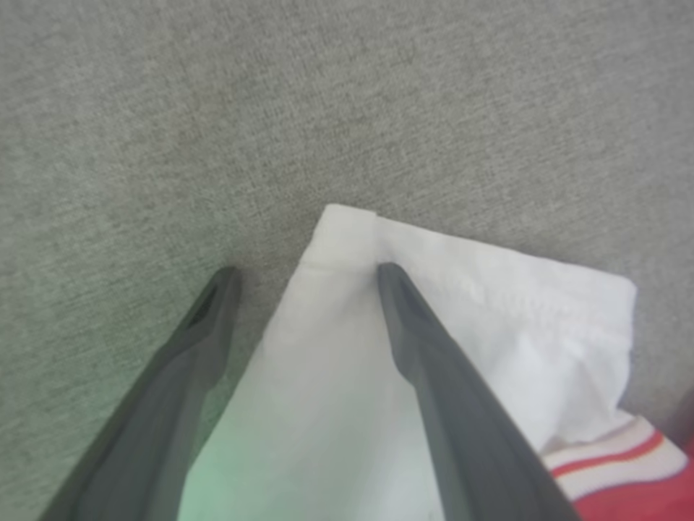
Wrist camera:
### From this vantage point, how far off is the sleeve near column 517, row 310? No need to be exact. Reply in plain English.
It's 11 centimetres away.

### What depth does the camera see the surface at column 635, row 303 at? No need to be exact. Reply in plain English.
12 centimetres, roughly.

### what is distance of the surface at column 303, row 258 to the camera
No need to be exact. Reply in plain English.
The camera is 10 centimetres from the surface at column 303, row 258.

